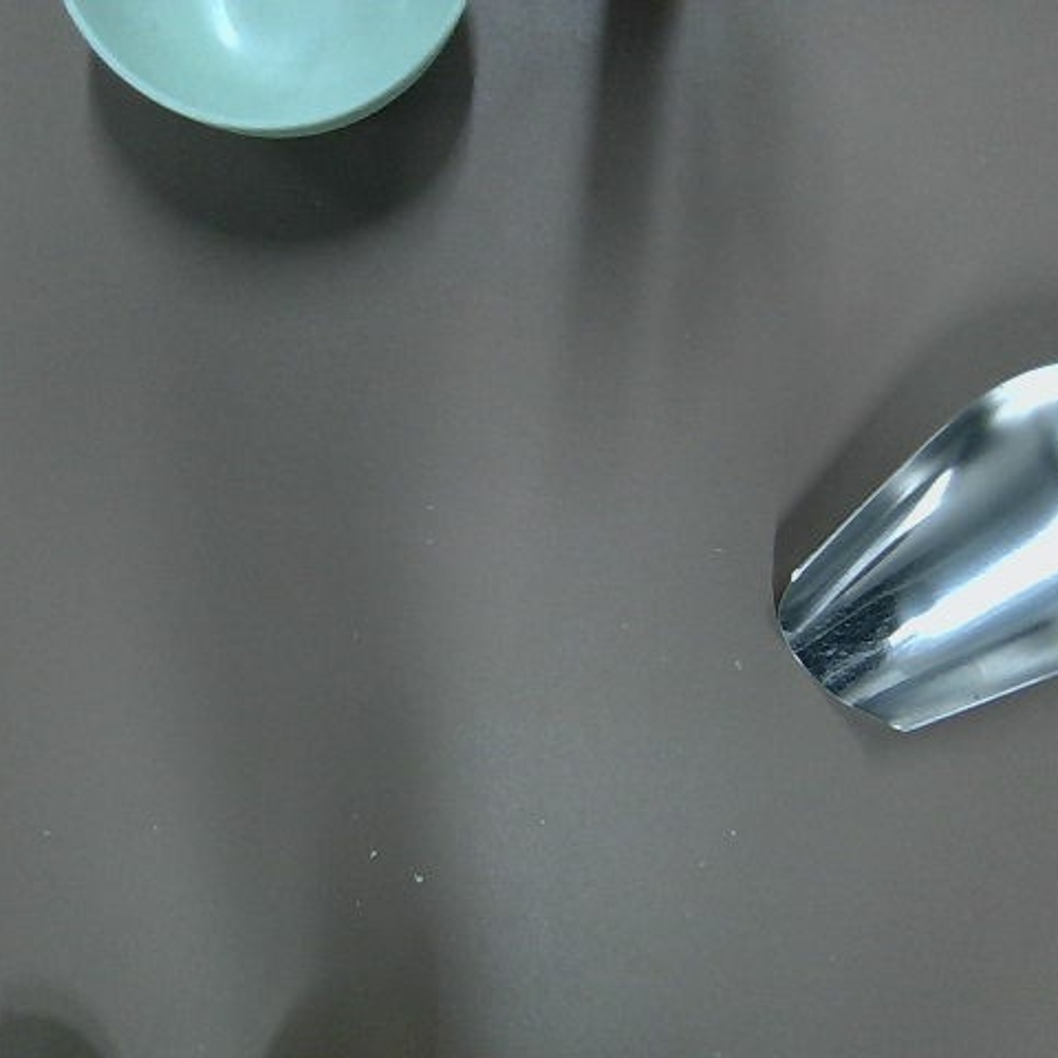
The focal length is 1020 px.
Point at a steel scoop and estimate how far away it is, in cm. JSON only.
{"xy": [1010, 556], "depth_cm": 34.9}
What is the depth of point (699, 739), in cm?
37.9
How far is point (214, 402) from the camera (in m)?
0.373
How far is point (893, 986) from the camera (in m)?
0.384
